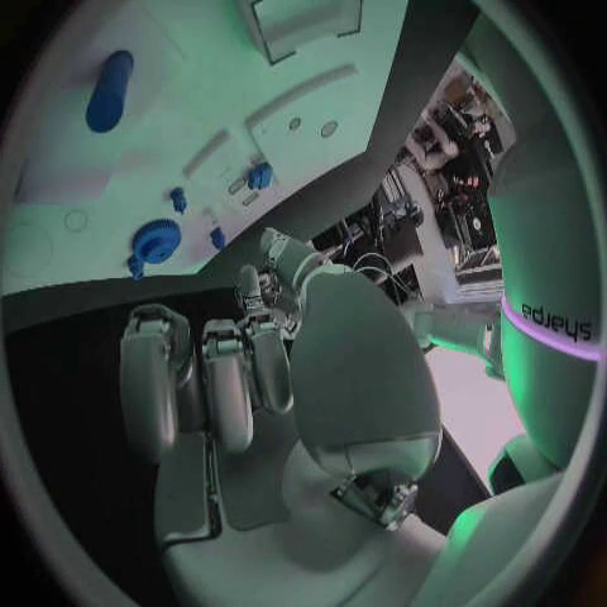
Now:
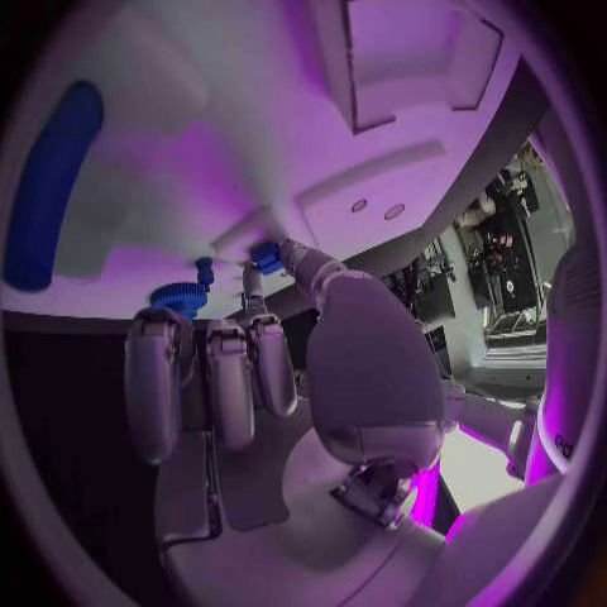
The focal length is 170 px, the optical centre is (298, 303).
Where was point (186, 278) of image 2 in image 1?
[164, 215]
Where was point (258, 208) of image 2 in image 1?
[217, 133]
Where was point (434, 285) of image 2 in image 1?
[400, 226]
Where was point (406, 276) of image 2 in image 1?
[368, 214]
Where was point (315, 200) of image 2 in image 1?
[258, 121]
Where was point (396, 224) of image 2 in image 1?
[338, 146]
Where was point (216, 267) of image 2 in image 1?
[187, 198]
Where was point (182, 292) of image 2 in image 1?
[160, 227]
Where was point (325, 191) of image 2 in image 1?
[265, 114]
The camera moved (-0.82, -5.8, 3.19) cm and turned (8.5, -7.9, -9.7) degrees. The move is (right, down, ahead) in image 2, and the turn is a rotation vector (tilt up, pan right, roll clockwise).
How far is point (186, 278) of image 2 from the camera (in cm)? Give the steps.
In image 1: (164, 215)
Lens distortion: too large to triangulate
Depth by eye ≈ 13.7 cm
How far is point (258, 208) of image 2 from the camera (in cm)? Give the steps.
In image 1: (217, 133)
Lens distortion: too large to triangulate
Depth by eye ≈ 10.0 cm
